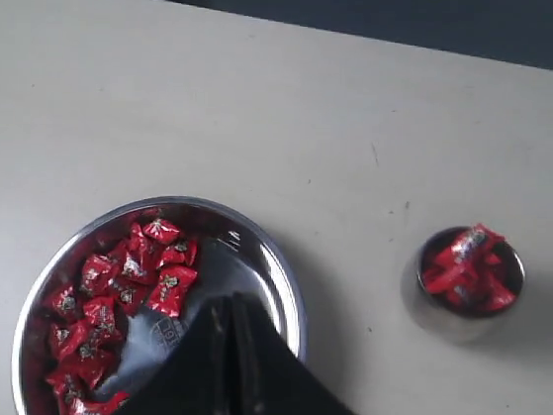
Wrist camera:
If the steel bowl seen at column 239, row 259 were picked up and set down at the small steel cup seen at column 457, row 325, it would have traveled across the image to the right.
Considering only the image's vertical axis, the way the small steel cup lies from the steel bowl seen at column 239, row 259 is down.
In this photo, the way the candy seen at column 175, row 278 must go, left or right, to reach the small steel cup is right.
